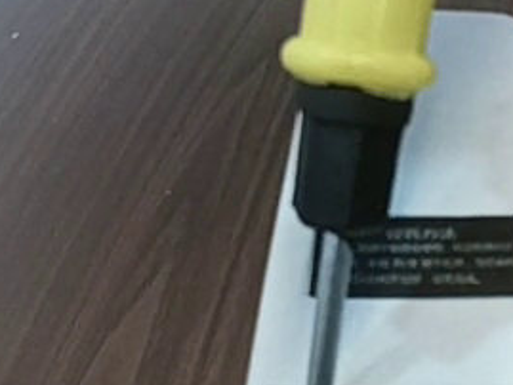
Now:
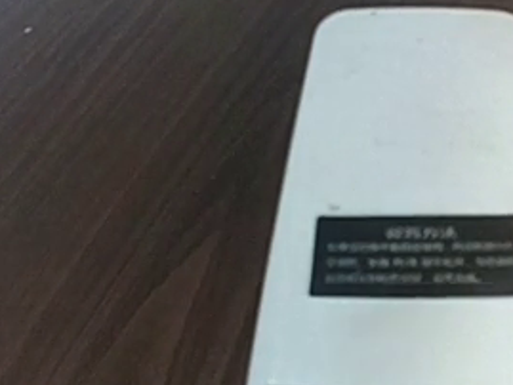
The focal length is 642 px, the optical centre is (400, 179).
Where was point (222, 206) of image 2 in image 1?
[174, 230]
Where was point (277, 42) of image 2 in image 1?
[243, 15]
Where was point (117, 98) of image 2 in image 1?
[85, 103]
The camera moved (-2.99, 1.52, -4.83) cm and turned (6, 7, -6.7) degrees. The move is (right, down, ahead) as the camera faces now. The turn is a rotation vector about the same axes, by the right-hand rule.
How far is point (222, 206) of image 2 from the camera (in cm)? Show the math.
Match in image 1: (174, 230)
Lens distortion: too large to triangulate
Depth by eye ≈ 22.4 cm
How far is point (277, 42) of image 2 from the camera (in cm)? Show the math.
Match in image 1: (243, 15)
Lens distortion: too large to triangulate
Depth by eye ≈ 29.8 cm
